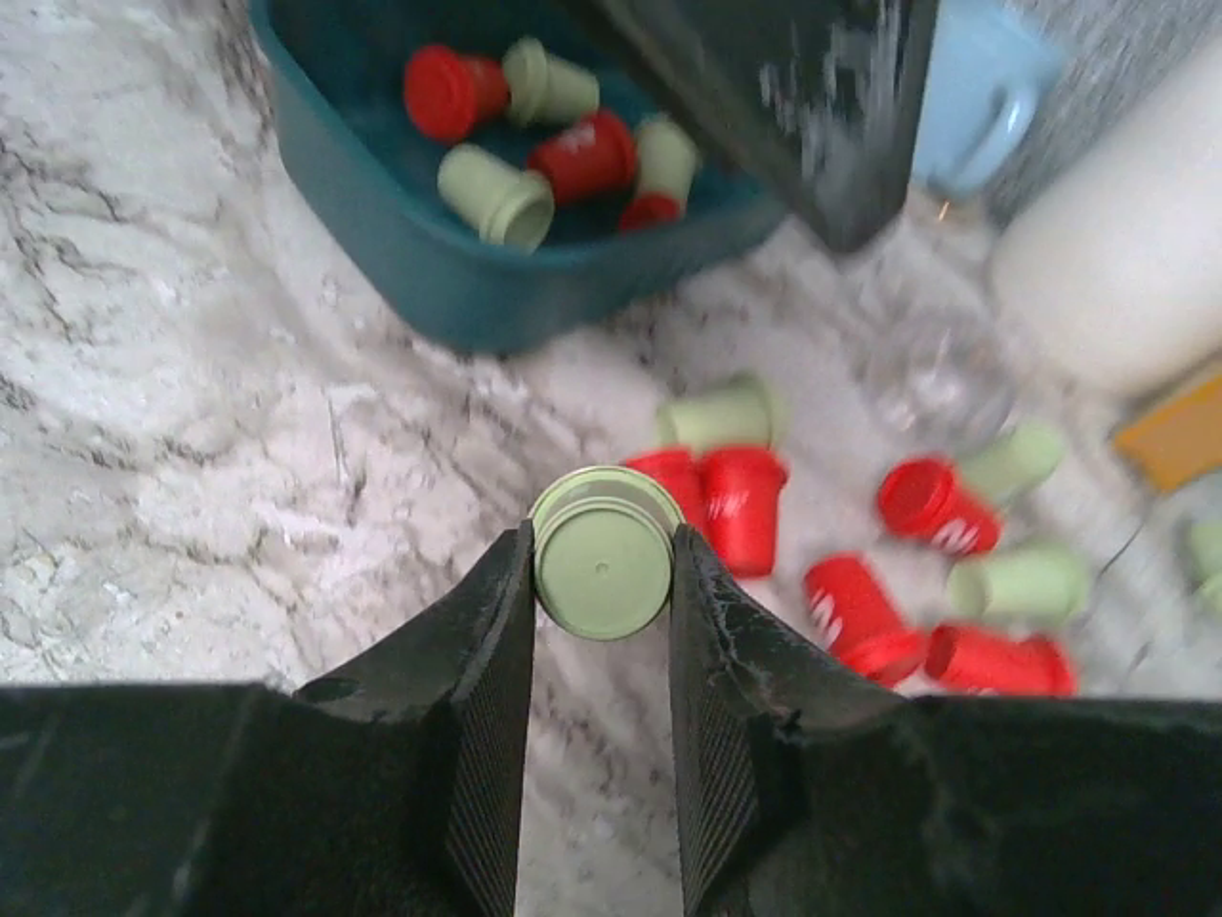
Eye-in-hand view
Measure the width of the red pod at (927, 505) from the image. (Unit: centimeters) approximately 2.9 centimeters
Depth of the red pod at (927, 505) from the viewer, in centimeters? approximately 29.1 centimeters
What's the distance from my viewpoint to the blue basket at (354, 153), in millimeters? approximately 224 millimeters
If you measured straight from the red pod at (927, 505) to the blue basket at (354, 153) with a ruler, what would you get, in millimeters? approximately 237 millimeters
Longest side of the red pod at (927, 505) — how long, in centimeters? approximately 4.6 centimeters
